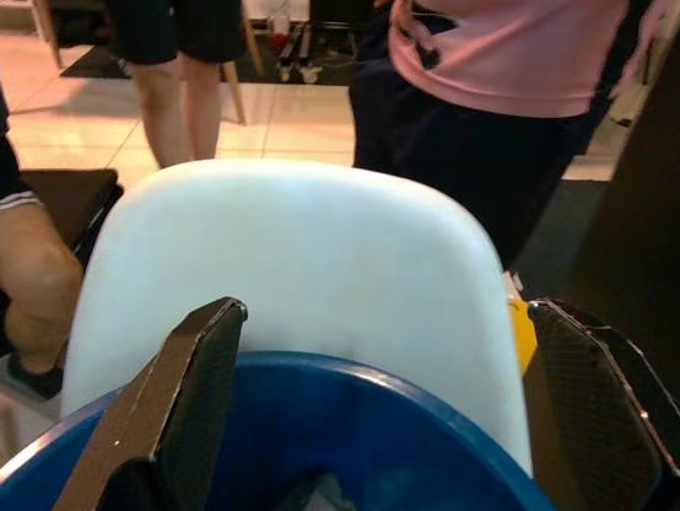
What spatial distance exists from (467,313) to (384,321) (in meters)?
0.052

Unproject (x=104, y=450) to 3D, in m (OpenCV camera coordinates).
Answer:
(-0.032, 0.027, 0.069)

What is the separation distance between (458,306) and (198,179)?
18.1 cm

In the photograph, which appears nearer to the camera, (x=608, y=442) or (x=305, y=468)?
(x=608, y=442)

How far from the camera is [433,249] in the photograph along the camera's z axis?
1.006ft

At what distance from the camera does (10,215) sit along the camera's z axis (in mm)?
836

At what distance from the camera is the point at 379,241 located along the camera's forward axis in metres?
0.312

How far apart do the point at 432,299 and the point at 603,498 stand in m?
0.236

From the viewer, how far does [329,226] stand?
0.313 m

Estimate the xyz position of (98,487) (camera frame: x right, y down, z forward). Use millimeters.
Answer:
(-31, 29, 64)

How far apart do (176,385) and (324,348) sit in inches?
10.05

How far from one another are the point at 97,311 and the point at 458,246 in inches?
9.13

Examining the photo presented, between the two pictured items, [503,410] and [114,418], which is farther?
[503,410]

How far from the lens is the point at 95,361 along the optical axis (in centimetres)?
32.5

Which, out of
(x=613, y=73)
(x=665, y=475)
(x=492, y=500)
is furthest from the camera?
(x=613, y=73)

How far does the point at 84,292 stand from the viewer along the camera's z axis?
0.330 metres

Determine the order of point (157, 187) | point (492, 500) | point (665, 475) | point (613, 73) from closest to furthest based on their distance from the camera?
point (665, 475)
point (492, 500)
point (157, 187)
point (613, 73)

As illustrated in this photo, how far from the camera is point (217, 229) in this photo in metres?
0.318

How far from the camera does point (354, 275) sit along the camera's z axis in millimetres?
318

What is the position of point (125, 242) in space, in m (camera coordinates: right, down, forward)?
(-0.136, -0.008, 0.321)

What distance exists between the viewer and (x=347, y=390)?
11.26 inches

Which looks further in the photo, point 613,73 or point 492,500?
point 613,73

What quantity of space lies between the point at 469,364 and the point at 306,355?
103mm
